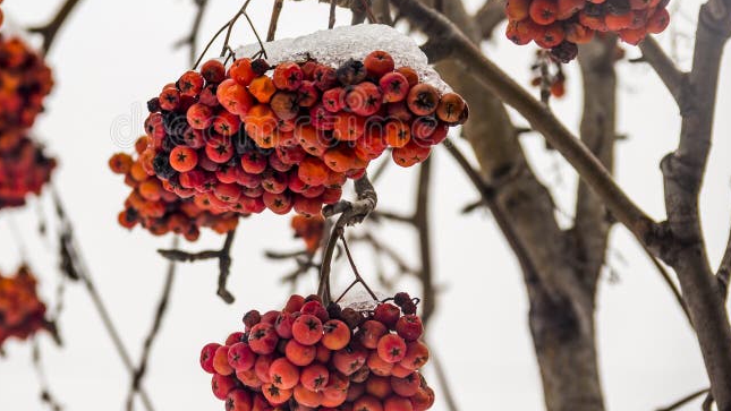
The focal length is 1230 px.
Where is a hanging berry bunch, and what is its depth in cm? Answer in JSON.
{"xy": [290, 130], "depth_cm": 38.8}
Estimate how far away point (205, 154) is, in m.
0.407
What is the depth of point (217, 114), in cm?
39.8
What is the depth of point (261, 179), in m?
0.407
